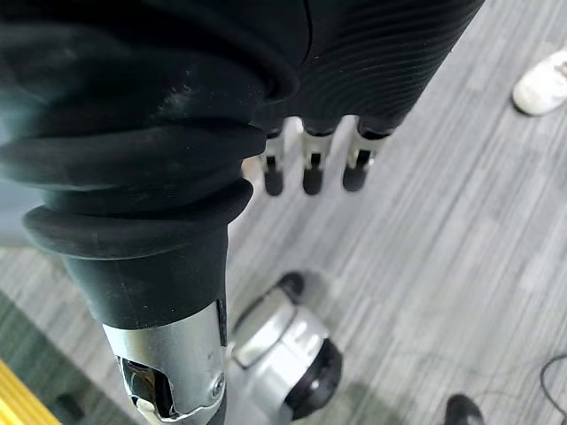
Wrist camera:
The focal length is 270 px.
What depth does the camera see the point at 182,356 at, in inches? 3.5in
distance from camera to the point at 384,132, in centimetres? 12.8cm
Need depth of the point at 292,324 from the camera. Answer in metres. 0.251m
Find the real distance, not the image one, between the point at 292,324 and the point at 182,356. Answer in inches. 6.9in
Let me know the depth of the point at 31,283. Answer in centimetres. 62.8cm
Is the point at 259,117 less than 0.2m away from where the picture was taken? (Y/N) Y
